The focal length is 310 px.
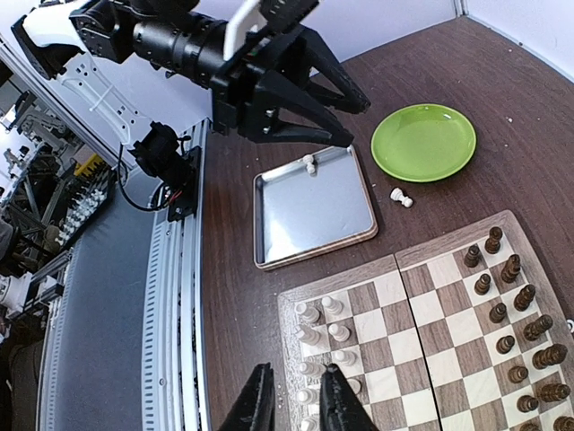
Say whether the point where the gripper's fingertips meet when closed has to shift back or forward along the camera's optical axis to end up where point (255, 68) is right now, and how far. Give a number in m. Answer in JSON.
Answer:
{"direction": "forward", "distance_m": 0.094}

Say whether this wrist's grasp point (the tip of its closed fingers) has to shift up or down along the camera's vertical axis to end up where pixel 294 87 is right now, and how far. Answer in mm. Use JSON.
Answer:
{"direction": "up", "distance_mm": 138}

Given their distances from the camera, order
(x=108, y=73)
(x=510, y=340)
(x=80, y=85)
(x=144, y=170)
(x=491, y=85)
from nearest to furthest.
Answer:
(x=510, y=340), (x=80, y=85), (x=491, y=85), (x=144, y=170), (x=108, y=73)

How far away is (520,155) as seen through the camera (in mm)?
321

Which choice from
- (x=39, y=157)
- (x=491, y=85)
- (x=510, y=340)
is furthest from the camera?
(x=39, y=157)

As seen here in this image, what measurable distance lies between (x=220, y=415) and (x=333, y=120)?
352 millimetres

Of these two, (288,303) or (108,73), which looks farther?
(108,73)

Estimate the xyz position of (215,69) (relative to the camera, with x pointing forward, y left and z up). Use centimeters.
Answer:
(20.4, 5.6, 10.6)

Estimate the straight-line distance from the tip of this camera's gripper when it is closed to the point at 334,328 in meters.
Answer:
0.191

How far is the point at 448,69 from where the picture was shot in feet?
1.532

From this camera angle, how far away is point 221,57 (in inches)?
7.83

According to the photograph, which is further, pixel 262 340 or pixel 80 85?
pixel 80 85

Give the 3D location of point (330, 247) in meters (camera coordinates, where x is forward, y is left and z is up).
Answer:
(0.370, -0.047, -0.042)

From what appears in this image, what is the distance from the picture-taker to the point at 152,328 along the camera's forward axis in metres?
0.434

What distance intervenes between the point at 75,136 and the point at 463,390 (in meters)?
1.487

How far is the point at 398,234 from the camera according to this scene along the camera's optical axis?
0.350 m

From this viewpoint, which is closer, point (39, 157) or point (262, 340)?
point (262, 340)

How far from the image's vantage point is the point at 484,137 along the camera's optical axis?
36.2 cm

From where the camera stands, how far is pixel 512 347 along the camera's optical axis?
0.673 ft

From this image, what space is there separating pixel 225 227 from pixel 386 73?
420mm

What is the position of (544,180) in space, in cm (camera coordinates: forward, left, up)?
(28.9, -31.7, 4.2)

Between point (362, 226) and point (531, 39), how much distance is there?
53.6 cm

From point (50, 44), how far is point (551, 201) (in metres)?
0.711

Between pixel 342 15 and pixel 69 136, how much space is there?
1.217 metres

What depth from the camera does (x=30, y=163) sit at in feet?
8.997

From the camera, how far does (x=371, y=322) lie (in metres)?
0.283

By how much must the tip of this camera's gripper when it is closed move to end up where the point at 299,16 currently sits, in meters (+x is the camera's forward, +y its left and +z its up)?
(0.060, -0.003, 0.169)
